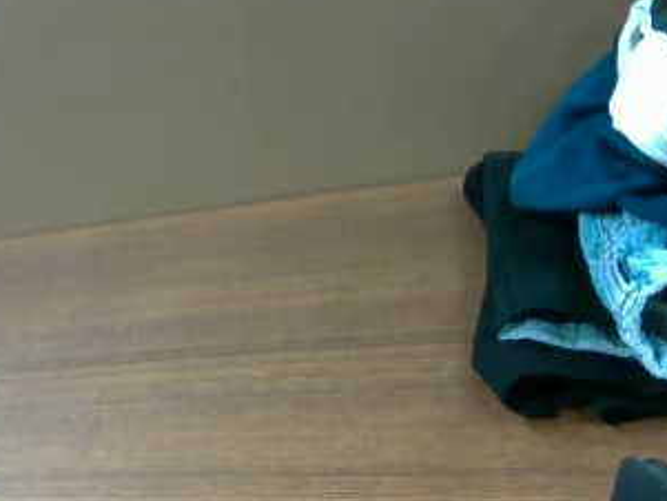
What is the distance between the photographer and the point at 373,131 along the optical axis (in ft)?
2.004

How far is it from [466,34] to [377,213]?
15.6 centimetres

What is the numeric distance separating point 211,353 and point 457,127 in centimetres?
28.3

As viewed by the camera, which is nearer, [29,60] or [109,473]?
[109,473]

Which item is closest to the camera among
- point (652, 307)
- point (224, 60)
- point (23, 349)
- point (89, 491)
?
point (652, 307)

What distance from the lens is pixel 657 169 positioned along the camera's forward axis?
1.120 feet

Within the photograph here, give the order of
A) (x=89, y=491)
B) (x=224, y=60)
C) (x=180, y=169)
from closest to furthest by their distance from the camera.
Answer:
(x=89, y=491)
(x=224, y=60)
(x=180, y=169)

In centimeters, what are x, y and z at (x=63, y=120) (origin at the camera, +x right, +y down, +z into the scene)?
(-24.8, -11.9, 63.8)

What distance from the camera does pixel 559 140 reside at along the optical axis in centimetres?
43.9

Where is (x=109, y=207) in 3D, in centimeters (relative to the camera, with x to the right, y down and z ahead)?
(-21.8, -4.2, 68.4)

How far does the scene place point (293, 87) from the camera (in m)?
0.597

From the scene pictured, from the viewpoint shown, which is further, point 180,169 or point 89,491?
point 180,169

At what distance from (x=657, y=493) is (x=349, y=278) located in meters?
0.421

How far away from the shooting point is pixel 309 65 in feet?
1.919

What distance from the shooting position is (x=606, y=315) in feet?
1.194

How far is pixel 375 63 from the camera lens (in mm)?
578

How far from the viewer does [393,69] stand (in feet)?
1.902

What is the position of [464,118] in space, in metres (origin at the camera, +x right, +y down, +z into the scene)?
(0.106, -0.109, 0.596)

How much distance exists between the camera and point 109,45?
0.594 m

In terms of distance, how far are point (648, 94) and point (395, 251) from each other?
0.226 metres

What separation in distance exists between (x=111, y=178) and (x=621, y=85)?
46.6 centimetres

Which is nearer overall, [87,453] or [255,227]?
[87,453]

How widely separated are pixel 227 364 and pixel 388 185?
0.251 metres
